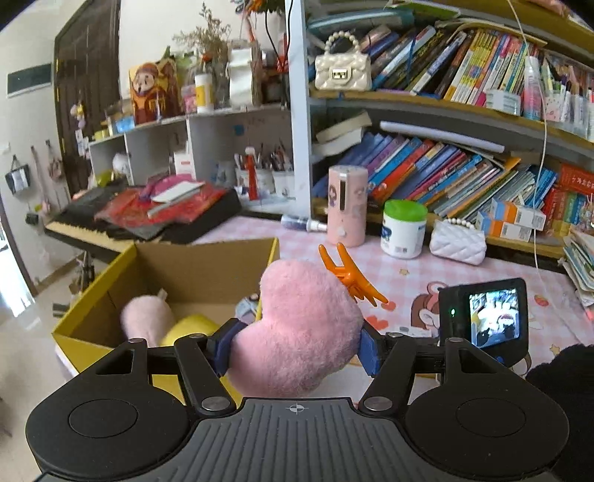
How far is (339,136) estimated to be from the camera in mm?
603

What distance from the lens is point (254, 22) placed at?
0.633 metres

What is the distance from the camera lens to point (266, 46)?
2.216ft

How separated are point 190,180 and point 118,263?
55.9cm

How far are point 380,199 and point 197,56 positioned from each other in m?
0.888

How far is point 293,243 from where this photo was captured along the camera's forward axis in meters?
0.613

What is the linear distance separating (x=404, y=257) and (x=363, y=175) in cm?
18.3

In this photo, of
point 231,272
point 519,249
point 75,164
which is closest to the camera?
point 231,272

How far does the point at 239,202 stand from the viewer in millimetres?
796

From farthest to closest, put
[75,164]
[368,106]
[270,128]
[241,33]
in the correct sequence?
1. [75,164]
2. [270,128]
3. [241,33]
4. [368,106]

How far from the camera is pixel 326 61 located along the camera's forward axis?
0.491 m

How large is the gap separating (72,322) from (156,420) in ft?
0.982

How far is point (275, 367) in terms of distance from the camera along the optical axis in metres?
0.108

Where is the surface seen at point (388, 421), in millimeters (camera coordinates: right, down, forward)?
(20, 37, 52)

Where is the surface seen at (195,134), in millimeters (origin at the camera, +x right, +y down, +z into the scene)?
(-334, -396, 797)

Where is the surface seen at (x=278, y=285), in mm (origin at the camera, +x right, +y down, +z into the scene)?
(-9, 13, 121)

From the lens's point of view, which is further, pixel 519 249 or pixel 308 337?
pixel 519 249

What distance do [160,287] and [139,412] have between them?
1.357ft

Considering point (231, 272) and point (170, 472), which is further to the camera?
point (231, 272)

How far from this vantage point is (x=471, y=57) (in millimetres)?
408

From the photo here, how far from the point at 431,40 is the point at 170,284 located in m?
0.722

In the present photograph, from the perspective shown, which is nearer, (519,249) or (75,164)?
(519,249)

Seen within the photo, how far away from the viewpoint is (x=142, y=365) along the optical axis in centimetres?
7.1
